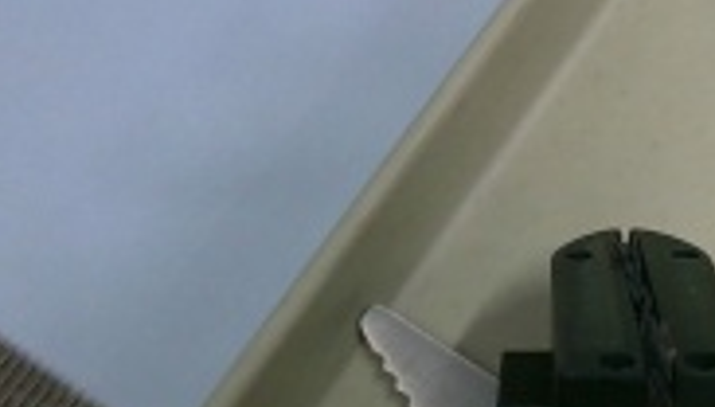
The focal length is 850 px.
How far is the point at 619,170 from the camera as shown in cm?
11.6

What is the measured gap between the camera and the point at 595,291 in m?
0.08

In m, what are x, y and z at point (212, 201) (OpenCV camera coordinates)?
(-0.021, 0.000, 0.135)

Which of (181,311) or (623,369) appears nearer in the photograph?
(623,369)

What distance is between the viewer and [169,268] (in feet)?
0.43

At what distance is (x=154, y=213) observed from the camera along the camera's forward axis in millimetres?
136

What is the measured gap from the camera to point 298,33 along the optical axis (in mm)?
143

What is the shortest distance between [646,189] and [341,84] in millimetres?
51

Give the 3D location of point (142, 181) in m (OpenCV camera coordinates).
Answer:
(-0.031, -0.003, 0.139)

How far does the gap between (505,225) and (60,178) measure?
69 millimetres

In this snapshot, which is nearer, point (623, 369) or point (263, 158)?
point (623, 369)

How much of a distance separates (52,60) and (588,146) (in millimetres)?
87

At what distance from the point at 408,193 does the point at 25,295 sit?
61 mm

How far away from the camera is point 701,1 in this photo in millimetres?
123

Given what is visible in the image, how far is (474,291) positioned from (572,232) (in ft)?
0.07

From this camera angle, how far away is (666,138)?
0.12 meters

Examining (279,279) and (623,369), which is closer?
(623,369)

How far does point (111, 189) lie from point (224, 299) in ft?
0.08

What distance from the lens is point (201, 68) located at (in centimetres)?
14.4

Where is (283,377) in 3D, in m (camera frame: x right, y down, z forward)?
(-0.009, 0.022, 0.108)

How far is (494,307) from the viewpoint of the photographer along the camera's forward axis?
0.330ft
